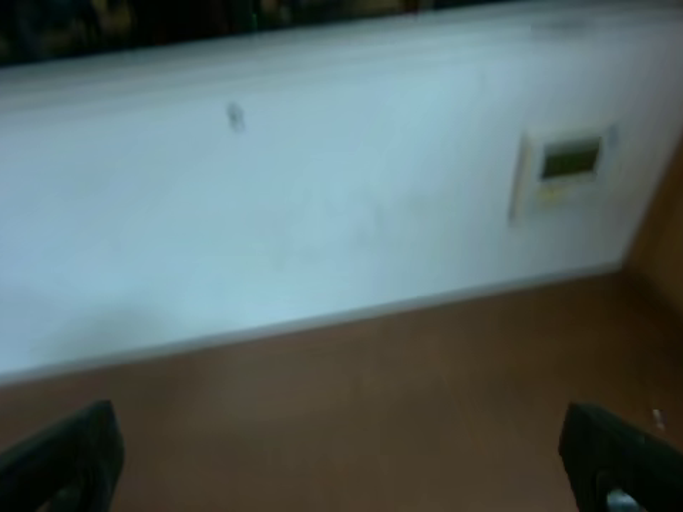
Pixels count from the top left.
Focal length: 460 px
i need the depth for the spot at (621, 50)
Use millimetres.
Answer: approximately 517mm
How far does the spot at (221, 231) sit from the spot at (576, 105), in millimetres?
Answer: approximately 459mm
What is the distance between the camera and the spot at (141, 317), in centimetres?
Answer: approximately 63.7cm
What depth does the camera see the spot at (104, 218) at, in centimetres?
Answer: approximately 53.5cm
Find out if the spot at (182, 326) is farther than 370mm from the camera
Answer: yes
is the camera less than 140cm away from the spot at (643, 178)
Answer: yes
